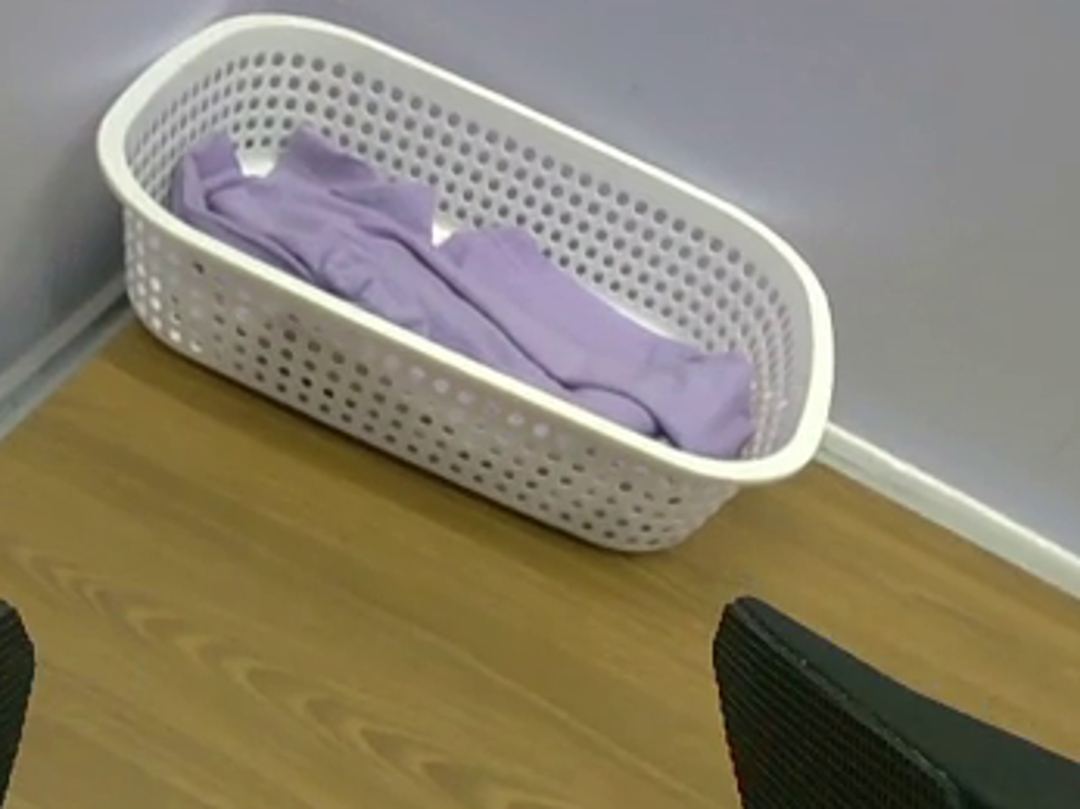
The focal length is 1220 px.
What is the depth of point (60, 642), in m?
0.458
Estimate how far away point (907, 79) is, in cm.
60.7
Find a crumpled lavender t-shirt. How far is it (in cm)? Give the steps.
Position in the image: (455, 284)
Edges: (191, 150), (750, 417)
Apparent size = sqrt((750 - 191)**2 + (417 - 150)**2) = 619 px
Real size ~ 32.2 cm
Distance = focal length * real size / apparent size = 1220 * 32.2 / 619 = 63.5 cm
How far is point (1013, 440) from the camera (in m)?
0.697
